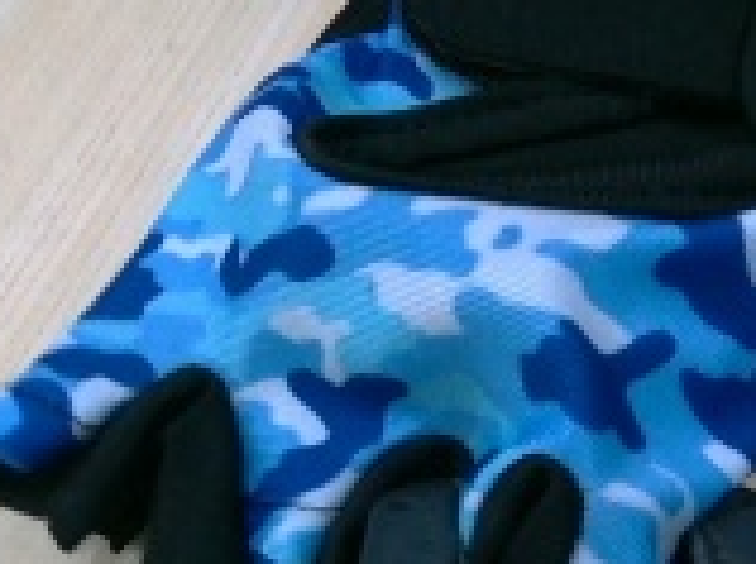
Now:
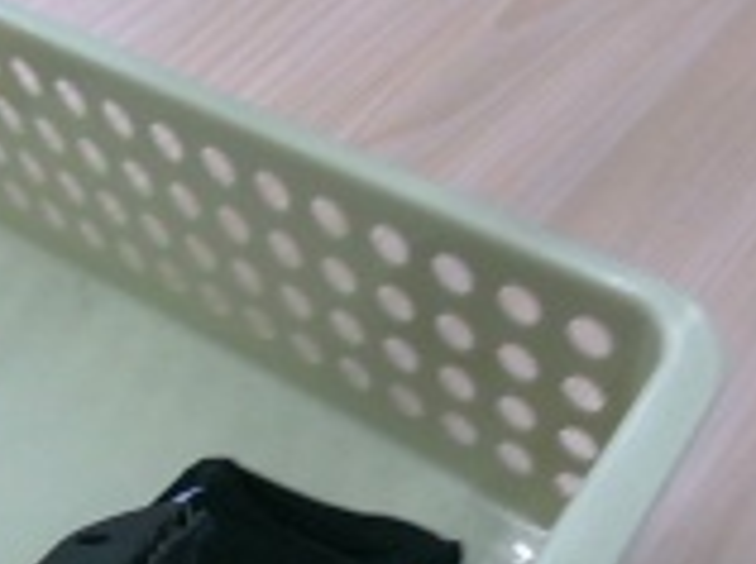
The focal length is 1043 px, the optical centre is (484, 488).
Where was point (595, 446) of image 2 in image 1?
out of view
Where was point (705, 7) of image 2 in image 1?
out of view
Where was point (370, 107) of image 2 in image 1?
out of view
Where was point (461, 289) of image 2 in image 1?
out of view
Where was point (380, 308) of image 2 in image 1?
out of view
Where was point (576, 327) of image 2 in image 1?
out of view
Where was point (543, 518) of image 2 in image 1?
out of view
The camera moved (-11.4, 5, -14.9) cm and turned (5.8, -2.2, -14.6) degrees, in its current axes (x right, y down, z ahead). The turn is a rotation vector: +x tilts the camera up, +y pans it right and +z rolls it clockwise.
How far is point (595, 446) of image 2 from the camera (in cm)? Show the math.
Match in image 1: out of view, so can't triangulate
Depth by eye ~ 21.0 cm
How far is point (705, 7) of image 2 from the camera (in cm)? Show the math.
Match in image 1: out of view, so can't triangulate
Depth by eye ~ 36.0 cm
